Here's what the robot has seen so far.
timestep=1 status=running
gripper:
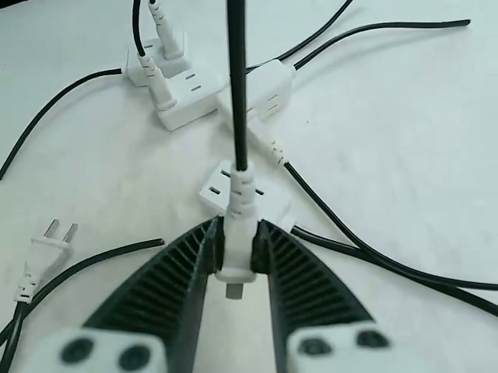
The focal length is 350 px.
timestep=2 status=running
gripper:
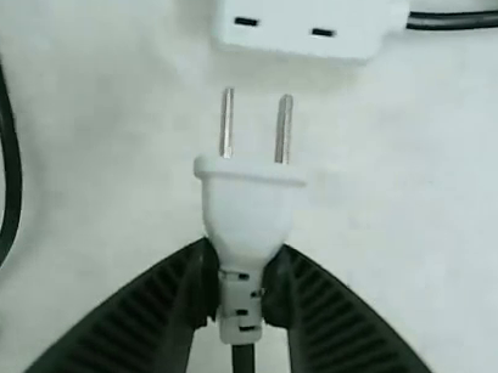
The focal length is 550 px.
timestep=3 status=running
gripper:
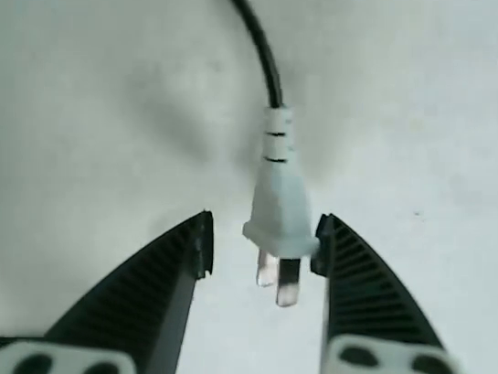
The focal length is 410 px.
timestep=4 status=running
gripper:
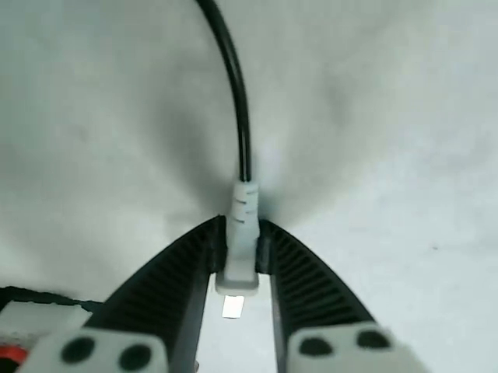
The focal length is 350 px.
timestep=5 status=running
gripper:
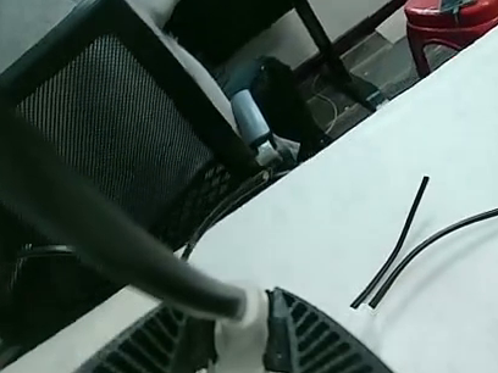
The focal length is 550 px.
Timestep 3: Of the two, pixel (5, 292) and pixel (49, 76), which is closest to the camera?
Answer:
pixel (49, 76)
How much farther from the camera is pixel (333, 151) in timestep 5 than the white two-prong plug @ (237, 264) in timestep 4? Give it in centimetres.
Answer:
31.7 centimetres
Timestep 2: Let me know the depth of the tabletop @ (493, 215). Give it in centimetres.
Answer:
19.5 centimetres
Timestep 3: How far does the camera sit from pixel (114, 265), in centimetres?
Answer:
15.9 centimetres
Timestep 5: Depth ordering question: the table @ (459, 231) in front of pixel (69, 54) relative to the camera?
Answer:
yep
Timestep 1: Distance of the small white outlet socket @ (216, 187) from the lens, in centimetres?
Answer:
19.6 centimetres
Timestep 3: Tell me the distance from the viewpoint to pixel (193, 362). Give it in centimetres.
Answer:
19.2 centimetres
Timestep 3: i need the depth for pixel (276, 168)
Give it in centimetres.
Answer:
11.4 centimetres
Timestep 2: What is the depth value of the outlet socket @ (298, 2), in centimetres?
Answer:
15.0 centimetres
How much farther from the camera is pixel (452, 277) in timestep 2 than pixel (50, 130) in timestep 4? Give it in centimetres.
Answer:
9.8 centimetres
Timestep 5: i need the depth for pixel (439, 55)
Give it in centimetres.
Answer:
115.2 centimetres
